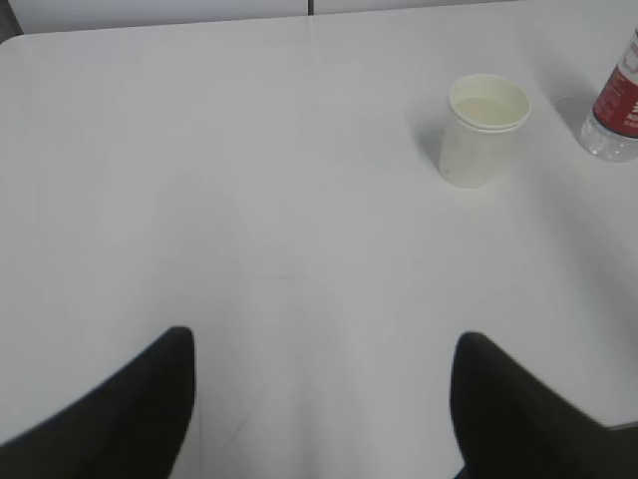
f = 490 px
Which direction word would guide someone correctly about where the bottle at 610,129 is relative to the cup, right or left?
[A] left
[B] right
B
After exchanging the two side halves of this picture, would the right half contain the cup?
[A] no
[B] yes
A
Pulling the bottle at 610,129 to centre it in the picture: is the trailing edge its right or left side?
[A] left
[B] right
B
